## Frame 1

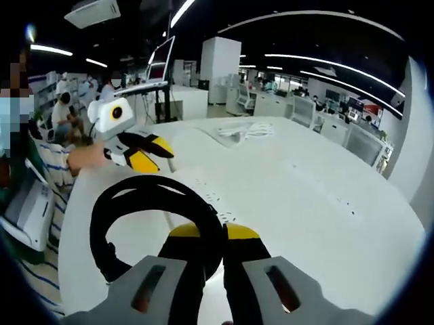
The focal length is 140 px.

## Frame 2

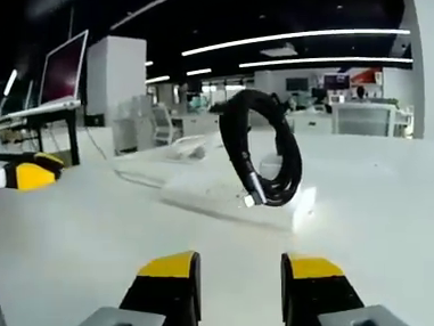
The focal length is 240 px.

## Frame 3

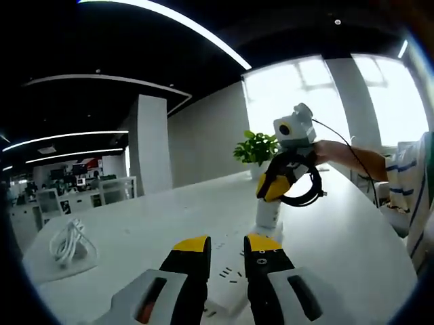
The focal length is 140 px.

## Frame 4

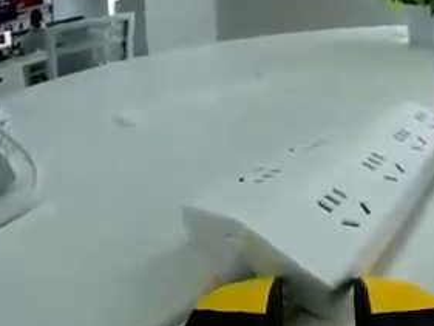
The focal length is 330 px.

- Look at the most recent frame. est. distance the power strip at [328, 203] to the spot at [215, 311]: 70 mm
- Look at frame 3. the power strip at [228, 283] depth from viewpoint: 127 mm
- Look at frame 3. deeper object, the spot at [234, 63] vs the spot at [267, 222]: the spot at [234, 63]
